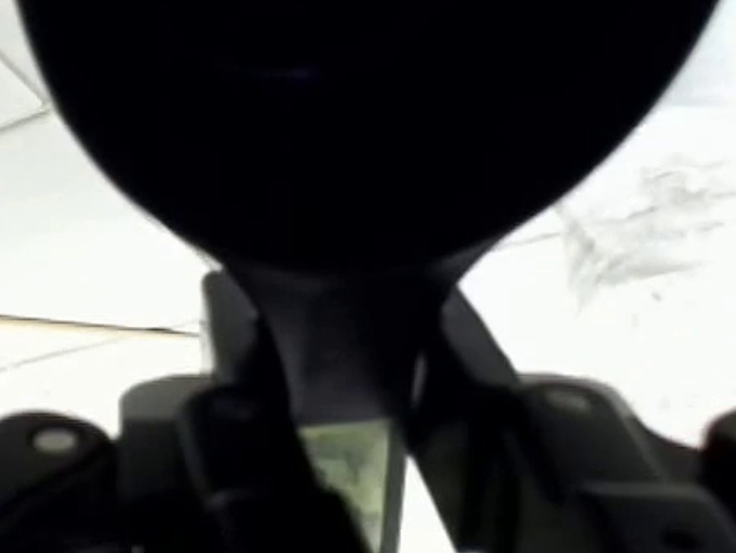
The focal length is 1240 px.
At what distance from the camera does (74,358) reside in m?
0.473

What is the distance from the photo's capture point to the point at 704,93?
0.341m

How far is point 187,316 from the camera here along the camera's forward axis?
0.443 meters

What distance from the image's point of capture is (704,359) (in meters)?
0.442

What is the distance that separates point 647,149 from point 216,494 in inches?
10.64

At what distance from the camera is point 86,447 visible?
0.118 meters

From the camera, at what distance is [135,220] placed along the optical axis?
0.397 metres

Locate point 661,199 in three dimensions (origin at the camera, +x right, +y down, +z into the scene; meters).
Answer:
(0.081, -0.023, 0.377)

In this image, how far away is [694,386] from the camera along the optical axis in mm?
457

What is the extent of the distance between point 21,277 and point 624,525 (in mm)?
352

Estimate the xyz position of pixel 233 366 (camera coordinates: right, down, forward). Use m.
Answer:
(-0.016, 0.010, 0.142)

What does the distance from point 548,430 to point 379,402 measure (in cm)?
2.6

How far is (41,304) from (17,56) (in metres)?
0.131

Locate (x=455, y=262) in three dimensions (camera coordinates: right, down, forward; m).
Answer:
(0.009, -0.002, 0.141)

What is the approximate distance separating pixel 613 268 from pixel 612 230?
0.020 metres

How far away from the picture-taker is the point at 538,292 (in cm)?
41.9

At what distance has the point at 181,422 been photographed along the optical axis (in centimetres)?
12.6
